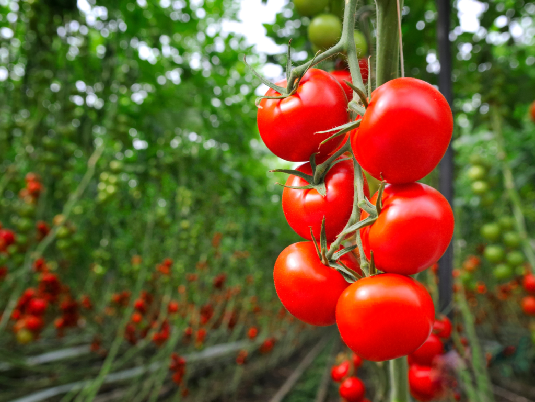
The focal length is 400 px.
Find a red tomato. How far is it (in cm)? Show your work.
Pixel: (403, 131)
Edges: (376, 178), (430, 85)
Span in the image = √((430 − 376)² + (178 − 85)²) = 108 px
Real span ≈ 6.8 cm
Depth = focal length × real span ÷ span in the image = 400 × 6.8 ÷ 108 = 25.2 cm
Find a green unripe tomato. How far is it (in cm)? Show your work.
Pixel: (325, 30)
Edges: (314, 44), (336, 16)
Span in the image = √((336 − 314)² + (44 − 16)²) = 36 px
Real span ≈ 4.1 cm
Depth = focal length × real span ÷ span in the image = 400 × 4.1 ÷ 36 = 45.6 cm
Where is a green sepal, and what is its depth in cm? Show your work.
Pixel: (296, 174)
Edges: (269, 170), (313, 179)
Span in the image = √((313 − 269)² + (179 − 170)²) = 45 px
Real span ≈ 3.3 cm
Depth = focal length × real span ÷ span in the image = 400 × 3.3 ÷ 45 = 29.3 cm
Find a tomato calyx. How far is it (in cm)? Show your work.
Pixel: (316, 171)
Edges: (283, 186), (349, 150)
Span in the image = √((349 − 283)² + (186 − 150)²) = 75 px
Real span ≈ 5.5 cm
Depth = focal length × real span ÷ span in the image = 400 × 5.5 ÷ 75 = 29.3 cm
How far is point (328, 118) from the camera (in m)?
0.29
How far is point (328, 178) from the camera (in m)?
0.30
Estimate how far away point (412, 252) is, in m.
0.26
